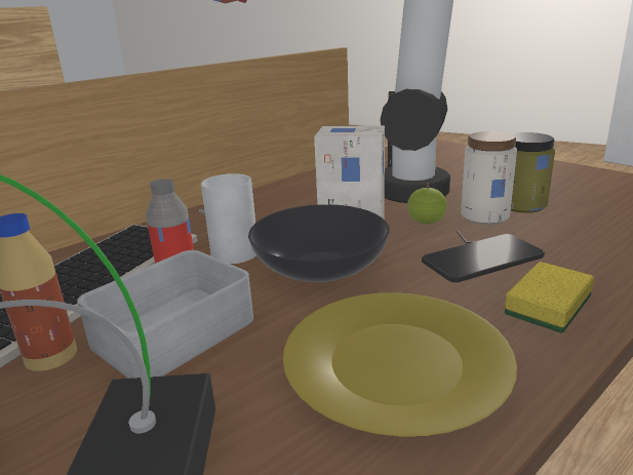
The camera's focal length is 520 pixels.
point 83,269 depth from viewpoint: 72.2 centimeters
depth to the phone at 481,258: 71.6 centimeters
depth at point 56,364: 55.2 centimeters
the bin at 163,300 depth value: 65.1 centimeters
